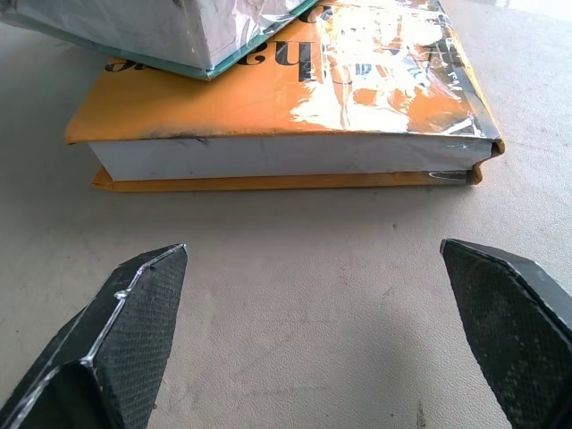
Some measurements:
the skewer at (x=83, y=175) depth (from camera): not in frame
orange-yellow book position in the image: (x=286, y=106)
